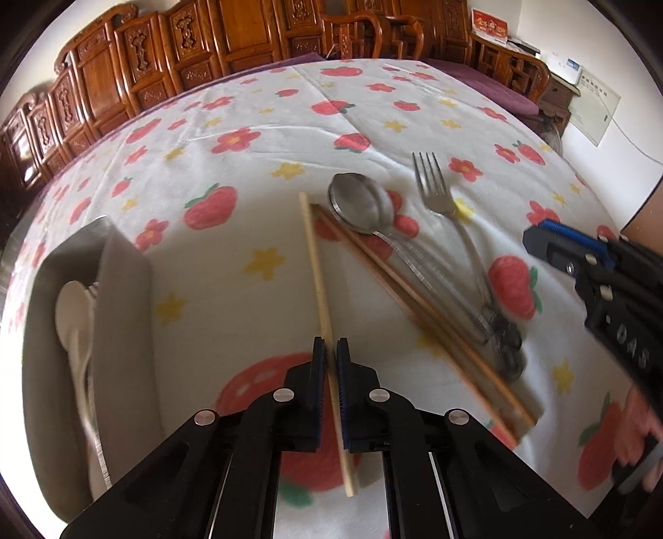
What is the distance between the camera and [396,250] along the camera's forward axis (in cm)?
15.9

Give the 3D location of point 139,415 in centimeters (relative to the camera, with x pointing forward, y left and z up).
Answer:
(9.3, 10.3, -7.1)

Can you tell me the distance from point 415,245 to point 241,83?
18.07 inches

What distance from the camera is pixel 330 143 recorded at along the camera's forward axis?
0.22m

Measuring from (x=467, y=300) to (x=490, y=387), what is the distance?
55 mm

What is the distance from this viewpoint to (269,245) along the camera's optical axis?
16.4cm

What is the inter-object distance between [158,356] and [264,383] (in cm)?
7.6

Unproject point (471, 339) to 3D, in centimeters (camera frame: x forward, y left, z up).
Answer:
(12.9, -8.1, -3.3)

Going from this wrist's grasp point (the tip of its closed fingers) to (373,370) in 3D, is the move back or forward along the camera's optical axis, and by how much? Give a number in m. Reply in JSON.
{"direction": "back", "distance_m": 0.035}

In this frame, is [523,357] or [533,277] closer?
[523,357]

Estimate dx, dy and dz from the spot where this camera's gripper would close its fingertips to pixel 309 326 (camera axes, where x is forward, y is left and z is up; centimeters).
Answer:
(0.8, 1.2, 1.1)

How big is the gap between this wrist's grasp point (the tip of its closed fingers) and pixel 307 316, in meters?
0.02

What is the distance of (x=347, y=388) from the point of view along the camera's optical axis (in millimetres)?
85

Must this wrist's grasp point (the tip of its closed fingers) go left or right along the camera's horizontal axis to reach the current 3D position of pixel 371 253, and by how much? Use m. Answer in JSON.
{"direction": "right", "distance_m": 0.025}

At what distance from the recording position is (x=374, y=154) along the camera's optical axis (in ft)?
0.68

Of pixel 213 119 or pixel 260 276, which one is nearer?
pixel 260 276

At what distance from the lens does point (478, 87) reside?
56.3 cm

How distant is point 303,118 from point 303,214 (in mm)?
160

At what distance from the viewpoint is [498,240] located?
16.1cm

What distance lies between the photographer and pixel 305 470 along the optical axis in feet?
0.33

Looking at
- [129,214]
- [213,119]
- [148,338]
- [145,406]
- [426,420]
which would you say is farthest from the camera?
[213,119]

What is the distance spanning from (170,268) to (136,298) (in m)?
0.04

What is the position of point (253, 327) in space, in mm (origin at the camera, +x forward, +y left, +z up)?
(139, 44, -26)

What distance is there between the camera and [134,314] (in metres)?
0.12

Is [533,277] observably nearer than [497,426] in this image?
No

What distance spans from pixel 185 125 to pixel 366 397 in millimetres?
410

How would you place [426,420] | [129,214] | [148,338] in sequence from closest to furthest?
[426,420], [148,338], [129,214]
